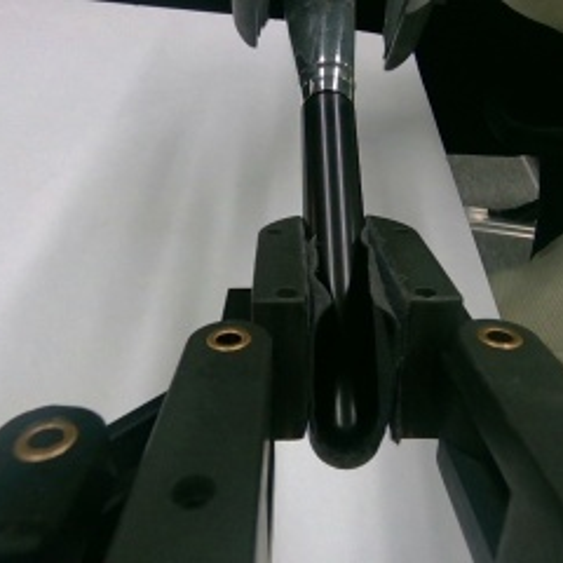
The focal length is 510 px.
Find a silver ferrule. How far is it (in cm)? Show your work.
Position in the image: (320, 76)
Edge pixels: (294, 49), (353, 49)
Apparent size = 353 - 294 = 59 px
Physical size ≈ 1.7 cm
Depth = focal length * physical size / apparent size = 510 * 1.7 / 59 = 14.7 cm
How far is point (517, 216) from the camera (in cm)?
148.7
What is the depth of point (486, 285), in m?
0.242
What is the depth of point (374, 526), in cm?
15.7
